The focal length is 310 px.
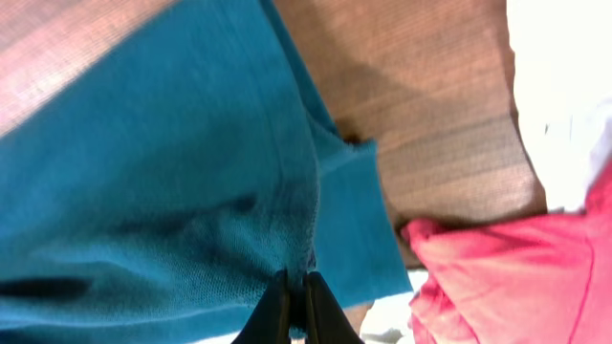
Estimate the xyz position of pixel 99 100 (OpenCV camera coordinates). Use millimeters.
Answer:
(-129, -45, 196)

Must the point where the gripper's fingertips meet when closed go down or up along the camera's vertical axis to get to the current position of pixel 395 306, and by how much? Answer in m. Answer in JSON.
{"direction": "down", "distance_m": 0.057}

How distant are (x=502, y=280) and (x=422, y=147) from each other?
0.298 feet

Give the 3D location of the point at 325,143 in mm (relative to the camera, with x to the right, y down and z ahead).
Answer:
(13, -15, 174)

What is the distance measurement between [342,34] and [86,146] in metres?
0.179

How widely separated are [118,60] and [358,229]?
178 millimetres

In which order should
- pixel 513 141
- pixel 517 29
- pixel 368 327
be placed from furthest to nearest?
pixel 368 327
pixel 513 141
pixel 517 29

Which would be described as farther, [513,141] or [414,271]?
[414,271]

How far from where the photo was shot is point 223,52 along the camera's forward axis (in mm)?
174

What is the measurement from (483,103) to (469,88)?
1.1 centimetres

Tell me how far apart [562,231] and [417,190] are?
7.6 cm

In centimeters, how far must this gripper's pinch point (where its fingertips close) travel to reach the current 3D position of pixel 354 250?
10.3

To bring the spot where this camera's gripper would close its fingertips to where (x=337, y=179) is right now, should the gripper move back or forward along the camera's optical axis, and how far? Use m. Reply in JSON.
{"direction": "forward", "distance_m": 0.088}

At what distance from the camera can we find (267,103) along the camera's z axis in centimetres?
17.5

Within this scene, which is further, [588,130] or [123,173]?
[123,173]

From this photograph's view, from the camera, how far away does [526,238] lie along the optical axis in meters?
0.170

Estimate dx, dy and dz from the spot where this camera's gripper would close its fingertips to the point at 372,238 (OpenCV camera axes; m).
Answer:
(0.042, 0.006, 0.094)

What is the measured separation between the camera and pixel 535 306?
18.1 cm

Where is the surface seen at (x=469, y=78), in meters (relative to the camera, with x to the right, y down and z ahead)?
(0.086, -0.048, 0.159)

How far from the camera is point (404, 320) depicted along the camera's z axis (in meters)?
0.210

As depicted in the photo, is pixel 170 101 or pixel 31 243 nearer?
pixel 170 101

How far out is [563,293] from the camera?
174 mm

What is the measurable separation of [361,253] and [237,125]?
10.8cm

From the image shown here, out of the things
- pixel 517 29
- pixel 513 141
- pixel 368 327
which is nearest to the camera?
pixel 517 29

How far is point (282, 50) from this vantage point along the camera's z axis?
0.165 meters

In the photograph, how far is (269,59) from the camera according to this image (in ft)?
0.554

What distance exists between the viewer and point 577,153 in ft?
0.499
